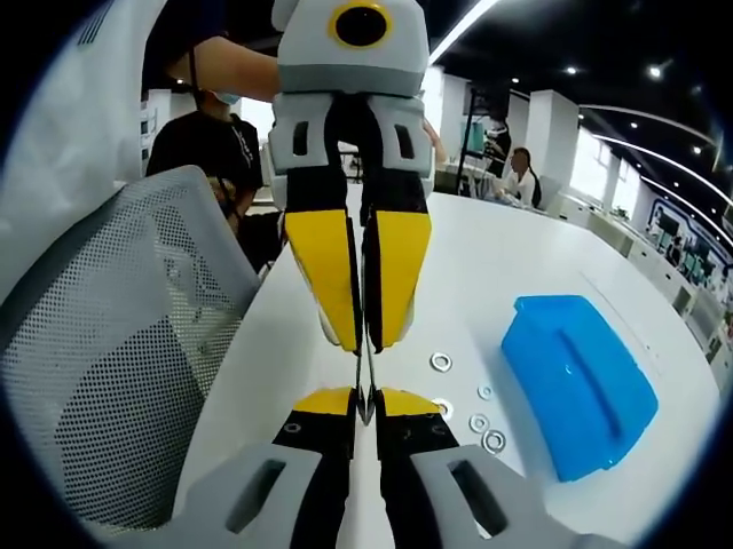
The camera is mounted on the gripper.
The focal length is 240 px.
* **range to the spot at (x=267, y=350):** 7 in
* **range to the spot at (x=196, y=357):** 8 in
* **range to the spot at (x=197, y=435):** 4 in
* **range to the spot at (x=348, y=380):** 7 in
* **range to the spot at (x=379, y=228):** 3 in
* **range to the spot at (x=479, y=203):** 28 in
